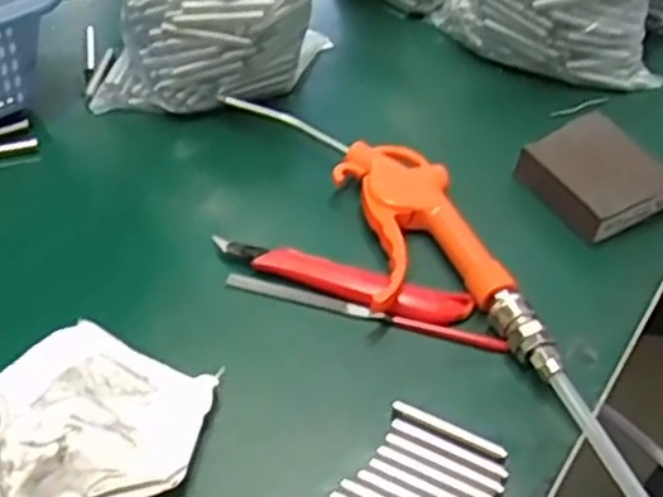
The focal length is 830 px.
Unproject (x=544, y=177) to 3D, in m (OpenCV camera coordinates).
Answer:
(0.136, -0.045, 0.531)

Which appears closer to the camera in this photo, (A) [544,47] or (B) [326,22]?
(A) [544,47]

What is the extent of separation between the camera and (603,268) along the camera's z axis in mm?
534

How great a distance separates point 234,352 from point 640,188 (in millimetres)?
277

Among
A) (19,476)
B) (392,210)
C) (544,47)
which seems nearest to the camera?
(19,476)

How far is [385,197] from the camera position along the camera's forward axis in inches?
20.78

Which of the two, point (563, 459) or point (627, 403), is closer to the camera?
point (563, 459)

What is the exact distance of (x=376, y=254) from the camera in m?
0.502

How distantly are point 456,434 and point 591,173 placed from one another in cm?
21.1

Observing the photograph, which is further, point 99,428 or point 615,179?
point 615,179

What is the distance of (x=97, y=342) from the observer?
43.4 cm

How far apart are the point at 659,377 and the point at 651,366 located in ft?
0.081

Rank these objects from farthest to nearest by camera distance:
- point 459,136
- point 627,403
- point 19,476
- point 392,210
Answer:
1. point 627,403
2. point 459,136
3. point 392,210
4. point 19,476

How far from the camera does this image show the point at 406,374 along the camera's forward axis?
436 millimetres

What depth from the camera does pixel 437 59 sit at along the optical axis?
2.252ft

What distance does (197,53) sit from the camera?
1.808ft

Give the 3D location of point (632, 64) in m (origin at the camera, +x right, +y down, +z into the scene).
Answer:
(0.224, -0.137, 0.623)

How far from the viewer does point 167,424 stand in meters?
0.388

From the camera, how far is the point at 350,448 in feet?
1.315

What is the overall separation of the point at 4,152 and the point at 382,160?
25.1 cm

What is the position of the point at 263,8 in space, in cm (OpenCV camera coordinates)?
(-4.3, -15.3, 53.0)

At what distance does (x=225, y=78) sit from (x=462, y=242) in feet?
0.666

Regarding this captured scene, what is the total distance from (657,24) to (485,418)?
0.421 metres
